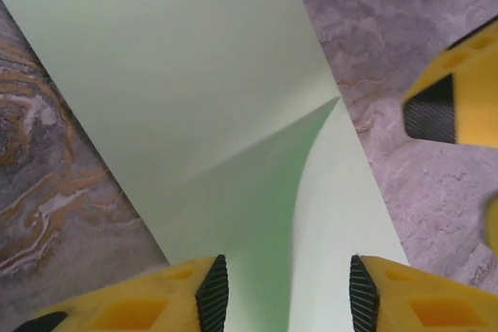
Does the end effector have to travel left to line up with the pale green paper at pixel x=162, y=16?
Yes
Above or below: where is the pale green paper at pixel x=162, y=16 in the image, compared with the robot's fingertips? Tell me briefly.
In the image, the pale green paper at pixel x=162, y=16 is above the robot's fingertips.
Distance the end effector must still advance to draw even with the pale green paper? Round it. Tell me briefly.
I'd say 5 cm.
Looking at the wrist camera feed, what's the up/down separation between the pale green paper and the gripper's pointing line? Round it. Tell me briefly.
Around 6 cm up, I think.
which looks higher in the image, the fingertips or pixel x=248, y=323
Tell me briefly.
The fingertips are higher in the image.
